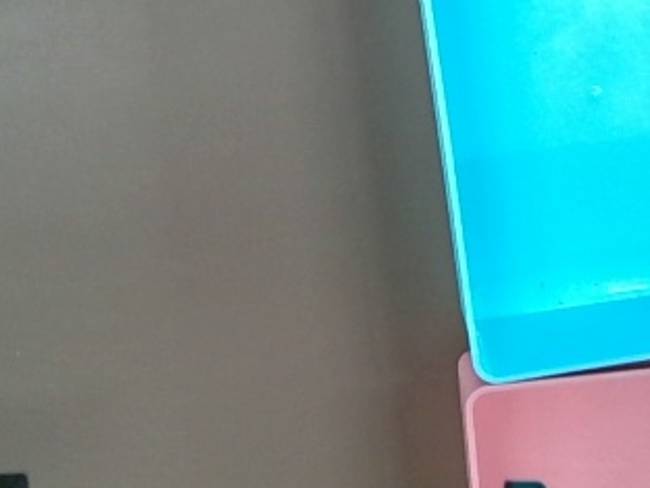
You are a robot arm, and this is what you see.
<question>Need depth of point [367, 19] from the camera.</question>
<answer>55 cm</answer>
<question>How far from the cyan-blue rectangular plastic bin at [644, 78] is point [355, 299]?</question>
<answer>26 cm</answer>
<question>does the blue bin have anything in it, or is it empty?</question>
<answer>The part of it in view looks empty.</answer>
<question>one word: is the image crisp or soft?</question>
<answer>Soft</answer>
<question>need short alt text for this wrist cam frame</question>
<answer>Blue and pink bins on a plain brownish-grey surface</answer>
